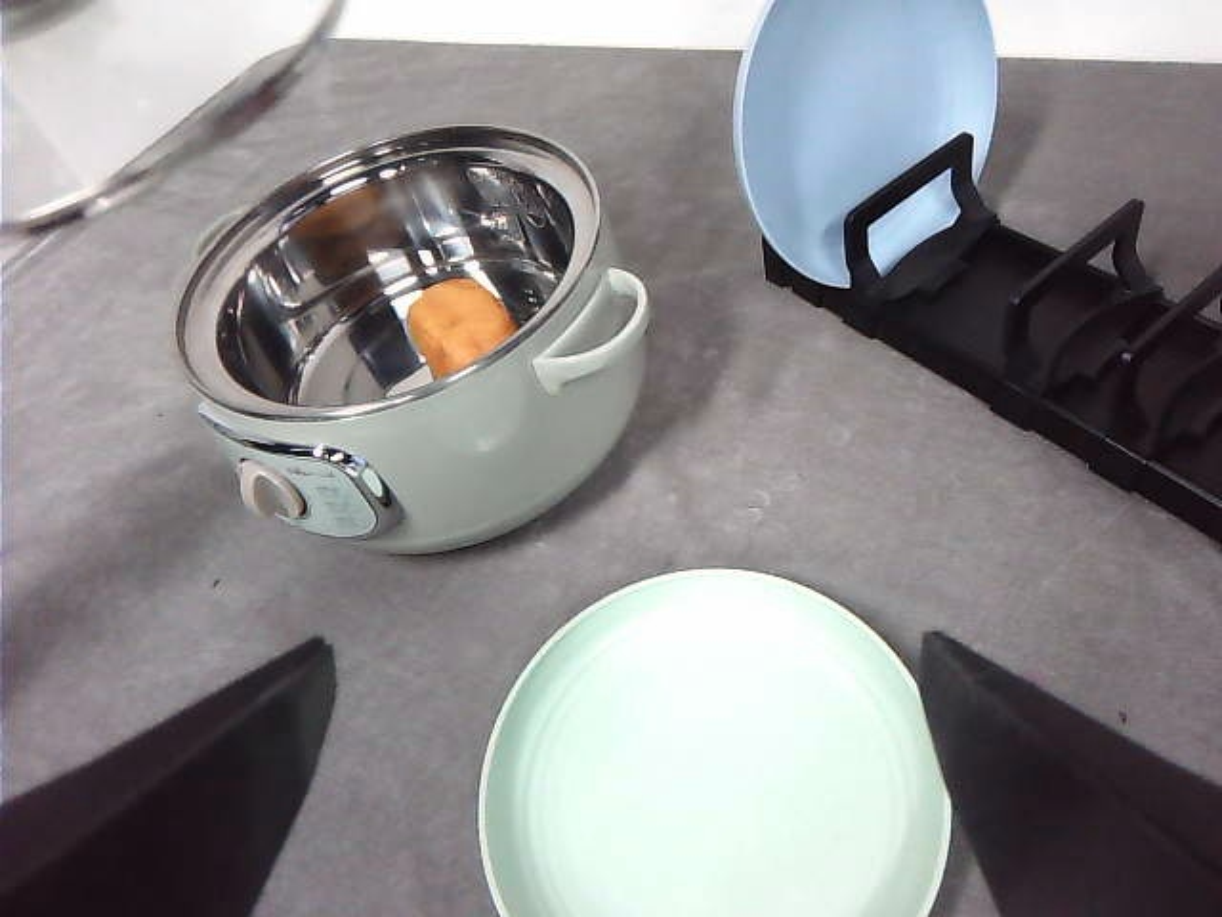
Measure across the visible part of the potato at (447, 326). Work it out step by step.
Real size ≈ 5.3 cm
Endpoints: (416, 348), (494, 296)
Size in the image = sqrt((494 - 416)^2 + (348 - 296)^2) = 94 px
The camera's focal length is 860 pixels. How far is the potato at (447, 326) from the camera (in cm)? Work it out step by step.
Depth = focal length * real size / size in the image = 860 * 5.3 / 94 = 48.5 cm
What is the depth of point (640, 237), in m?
0.651
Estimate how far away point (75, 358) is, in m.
0.699
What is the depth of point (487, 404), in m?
0.408
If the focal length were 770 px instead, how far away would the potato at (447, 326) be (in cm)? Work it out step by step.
Depth = focal length * real size / size in the image = 770 * 5.3 / 94 = 43.4 cm
